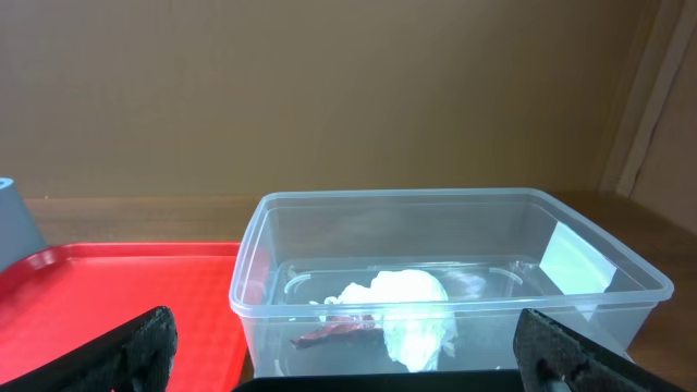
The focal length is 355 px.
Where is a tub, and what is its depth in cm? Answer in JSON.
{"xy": [437, 202], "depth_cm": 39.9}
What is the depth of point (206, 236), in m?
0.497
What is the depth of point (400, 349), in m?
0.301
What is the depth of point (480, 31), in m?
0.537
